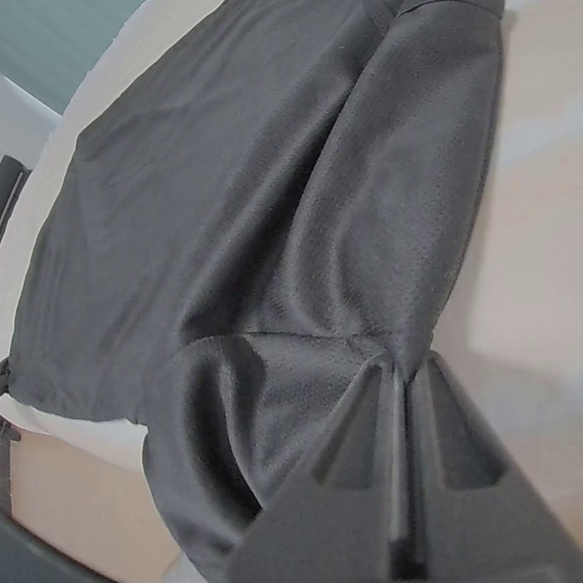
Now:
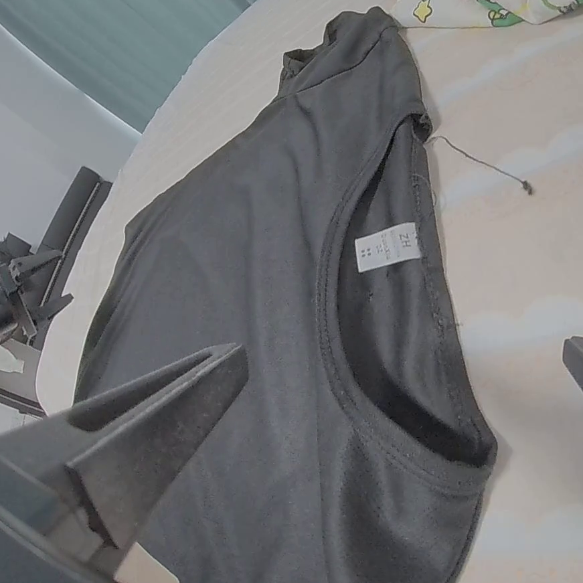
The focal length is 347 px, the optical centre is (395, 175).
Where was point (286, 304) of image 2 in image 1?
[303, 59]
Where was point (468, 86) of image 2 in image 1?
out of view
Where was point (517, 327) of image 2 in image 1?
out of view
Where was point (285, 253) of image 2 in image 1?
[293, 35]
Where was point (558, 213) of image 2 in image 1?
out of view
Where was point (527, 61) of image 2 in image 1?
out of view
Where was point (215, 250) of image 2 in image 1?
[195, 89]
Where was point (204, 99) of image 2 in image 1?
[150, 32]
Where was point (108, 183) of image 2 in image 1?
[28, 170]
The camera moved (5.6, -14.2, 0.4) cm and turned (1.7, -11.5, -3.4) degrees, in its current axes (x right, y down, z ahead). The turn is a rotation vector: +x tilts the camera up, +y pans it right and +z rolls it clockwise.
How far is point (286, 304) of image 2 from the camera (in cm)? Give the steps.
Match in image 1: (303, 59)
Lens distortion: too large to triangulate
Depth by eye ≈ 19.8 cm
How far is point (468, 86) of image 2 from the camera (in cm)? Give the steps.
Match in image 1: out of view, so can't triangulate
Depth by eye ≈ 22.1 cm
